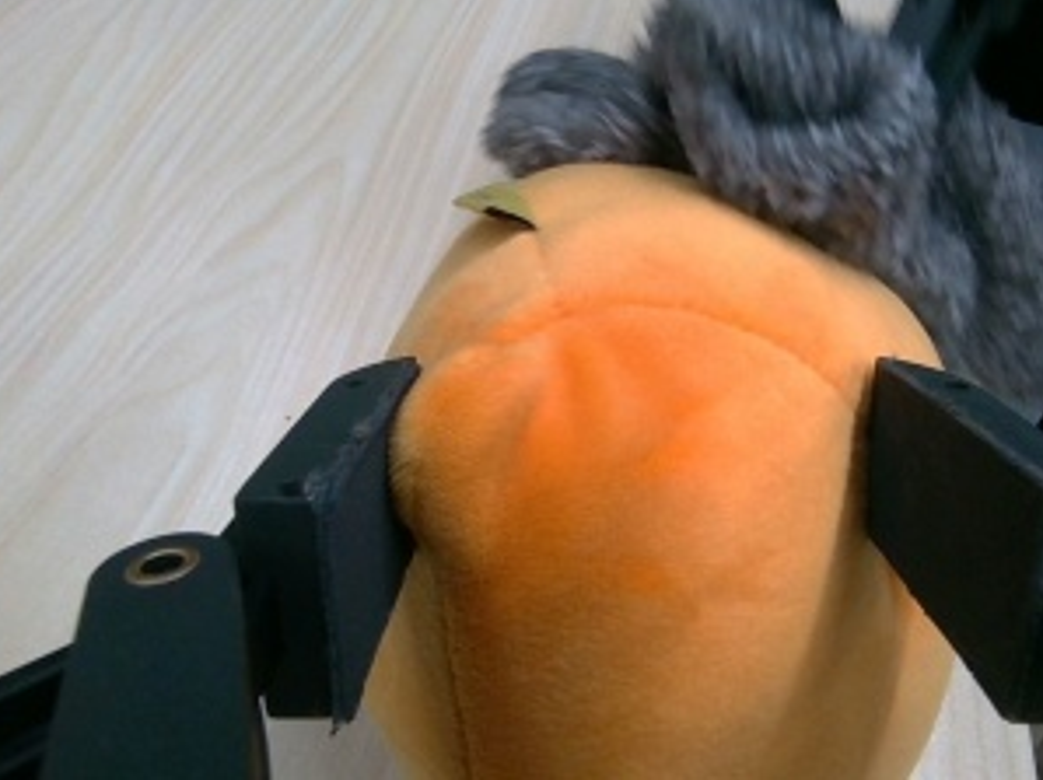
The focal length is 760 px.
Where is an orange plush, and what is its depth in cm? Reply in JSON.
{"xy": [642, 501], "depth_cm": 8.2}
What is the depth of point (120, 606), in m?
0.060
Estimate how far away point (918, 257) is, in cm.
13.7
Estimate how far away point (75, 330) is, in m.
0.232
